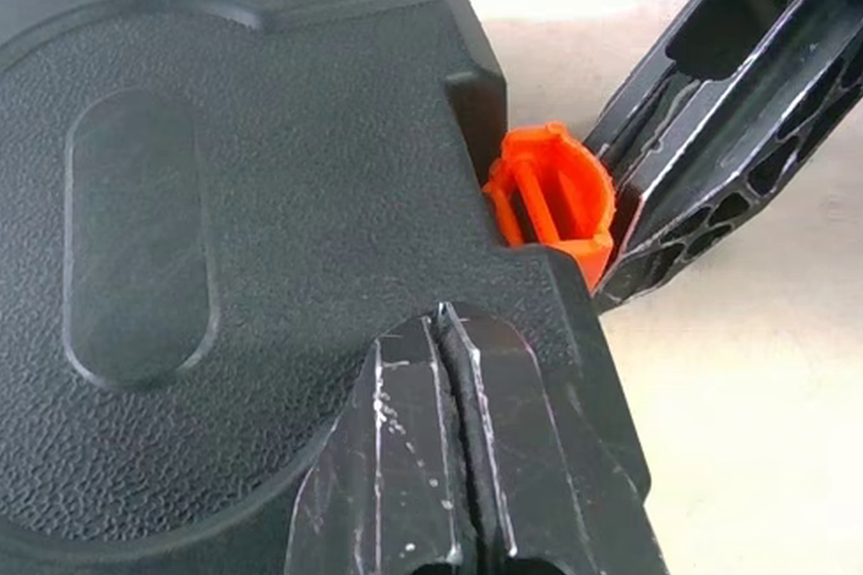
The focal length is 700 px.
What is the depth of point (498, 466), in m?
0.062
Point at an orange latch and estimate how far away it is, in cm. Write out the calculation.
Location: (549, 191)
Edges: (496, 162), (609, 224)
Apparent span = √((609 - 496)² + (224 - 162)²) = 129 px
Actual span ≈ 2.4 cm
Distance from the camera = focal length × actual span / apparent span = 700 × 2.4 / 129 = 13.0 cm
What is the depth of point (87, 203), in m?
0.113
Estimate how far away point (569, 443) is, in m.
0.064
